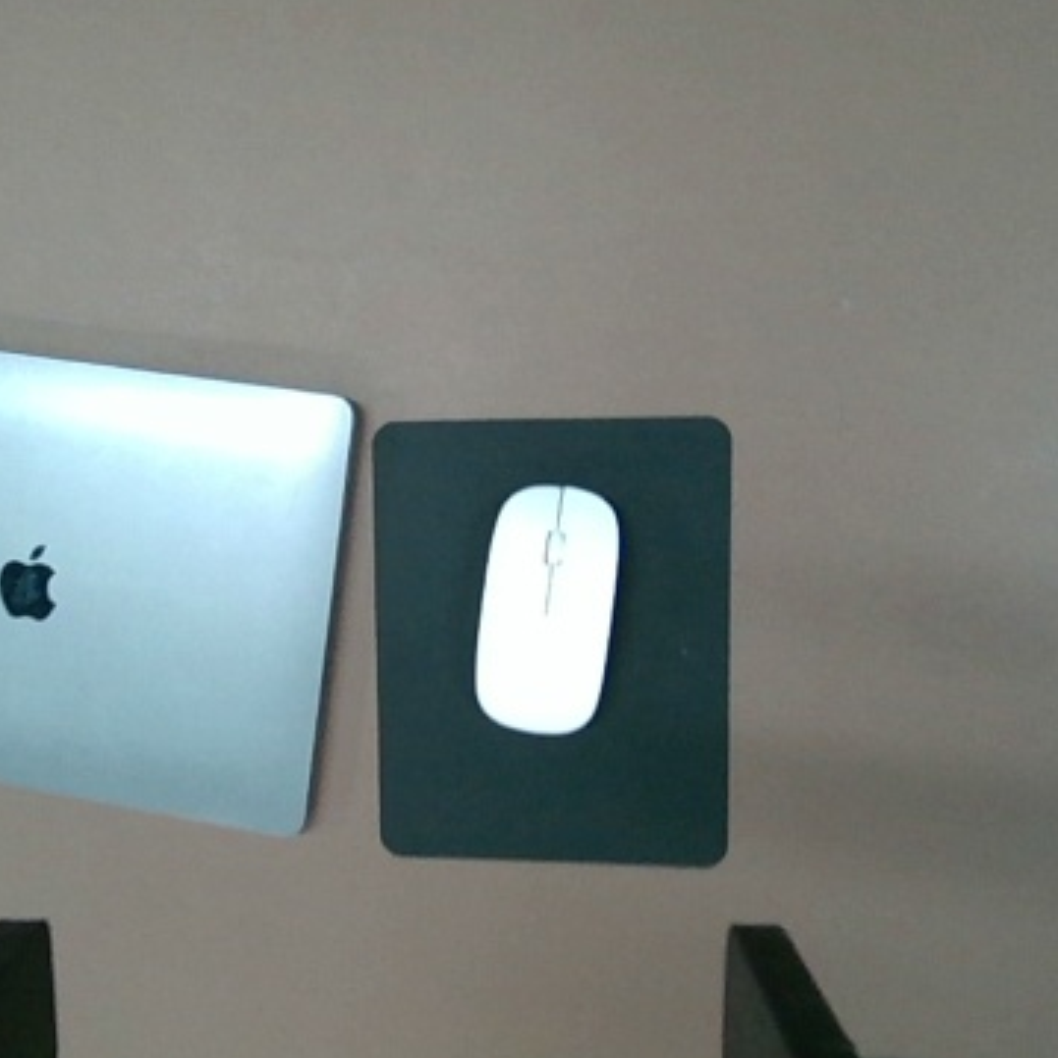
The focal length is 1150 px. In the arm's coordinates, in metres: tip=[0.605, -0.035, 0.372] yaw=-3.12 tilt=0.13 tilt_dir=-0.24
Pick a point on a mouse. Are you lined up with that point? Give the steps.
Mouse: pixel (546, 626)
Going straight down, the gripper lands at: (541, 644)
Gap right in the image ≈ 0.002 m
Gap up in the image ≈ 0.008 m
Image right, in the arm's axes = (cos(yaw), sin(yaw)) = (cos(-3.12), sin(-3.12)) = (-1.000, -0.022)
Image up, in the arm's axes = (-sin(yaw), cos(yaw)) = (0.022, -1.000)
Move = gap right * image right + gap up * image up = 0.002 * (-1.000, -0.022) + 0.008 * (0.022, -1.000) = (-0.002, -0.008) m
Goal = tip + move = (0.605, -0.035) + (-0.002, -0.008) = (0.603, -0.043) m
Length of the move = sqrt((-0.002)^2 + (-0.008)^2) = 0.008 m
Lined up (within 0.02 m)? 0.008 < 0.02, so yes
